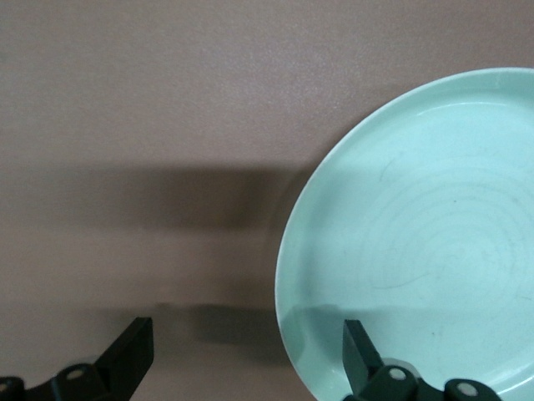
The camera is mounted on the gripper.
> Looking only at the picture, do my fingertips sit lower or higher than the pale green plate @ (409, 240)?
Lower.
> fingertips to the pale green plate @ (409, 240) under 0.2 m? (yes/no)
Yes.
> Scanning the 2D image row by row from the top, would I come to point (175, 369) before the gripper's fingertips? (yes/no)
No.
